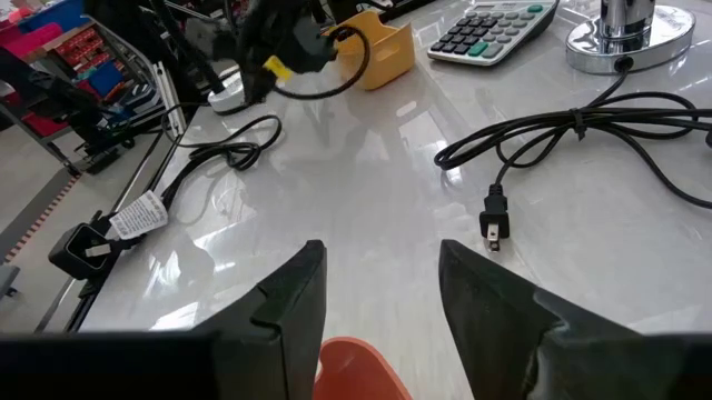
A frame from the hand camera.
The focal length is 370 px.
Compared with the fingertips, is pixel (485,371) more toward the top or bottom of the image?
bottom
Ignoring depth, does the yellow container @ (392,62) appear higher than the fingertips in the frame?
yes
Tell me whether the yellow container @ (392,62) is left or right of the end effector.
right
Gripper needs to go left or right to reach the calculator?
right
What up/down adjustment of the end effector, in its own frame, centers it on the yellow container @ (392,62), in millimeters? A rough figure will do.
56 up
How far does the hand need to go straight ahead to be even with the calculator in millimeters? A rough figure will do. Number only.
403
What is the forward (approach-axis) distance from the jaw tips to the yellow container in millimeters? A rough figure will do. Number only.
417
